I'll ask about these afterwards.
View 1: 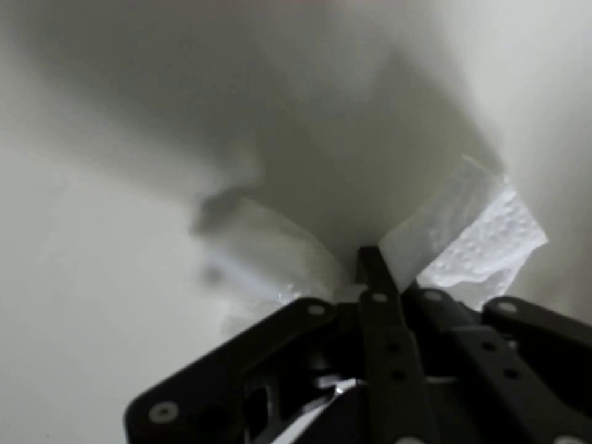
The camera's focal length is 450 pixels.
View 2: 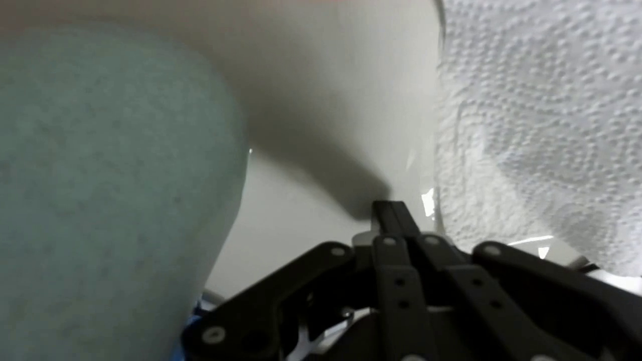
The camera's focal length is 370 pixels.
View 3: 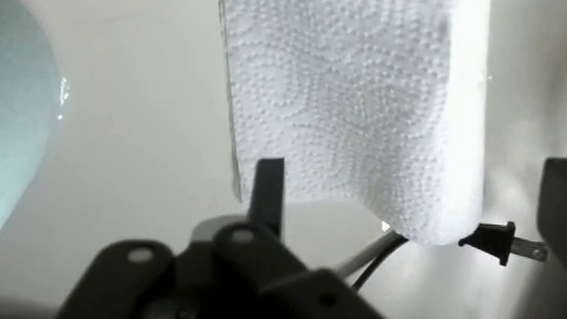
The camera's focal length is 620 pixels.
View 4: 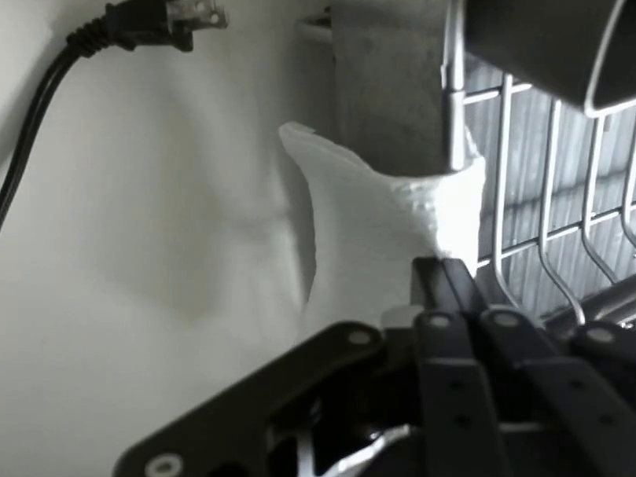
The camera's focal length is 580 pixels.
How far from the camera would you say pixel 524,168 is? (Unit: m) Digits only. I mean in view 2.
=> 0.163
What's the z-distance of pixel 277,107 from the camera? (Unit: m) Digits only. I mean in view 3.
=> 0.255
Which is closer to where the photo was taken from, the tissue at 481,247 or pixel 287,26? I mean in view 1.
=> pixel 287,26
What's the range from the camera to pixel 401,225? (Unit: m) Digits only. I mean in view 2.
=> 0.142
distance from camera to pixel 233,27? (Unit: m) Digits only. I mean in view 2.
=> 0.129
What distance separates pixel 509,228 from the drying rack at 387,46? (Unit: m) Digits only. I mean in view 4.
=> 0.165
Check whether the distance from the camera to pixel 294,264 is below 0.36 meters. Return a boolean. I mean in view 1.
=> True
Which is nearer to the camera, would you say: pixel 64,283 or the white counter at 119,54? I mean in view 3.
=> white counter at 119,54
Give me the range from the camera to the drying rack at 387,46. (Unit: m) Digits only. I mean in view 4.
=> 0.165
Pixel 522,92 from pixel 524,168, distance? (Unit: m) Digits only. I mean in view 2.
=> 0.039
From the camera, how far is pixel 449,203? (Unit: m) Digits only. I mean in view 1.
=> 0.153
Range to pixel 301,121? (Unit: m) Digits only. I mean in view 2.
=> 0.148
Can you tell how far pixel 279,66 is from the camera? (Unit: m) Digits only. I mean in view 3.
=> 0.243
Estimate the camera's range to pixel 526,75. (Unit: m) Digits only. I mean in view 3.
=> 0.268
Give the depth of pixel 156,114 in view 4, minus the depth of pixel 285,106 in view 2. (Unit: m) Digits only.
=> 0.091
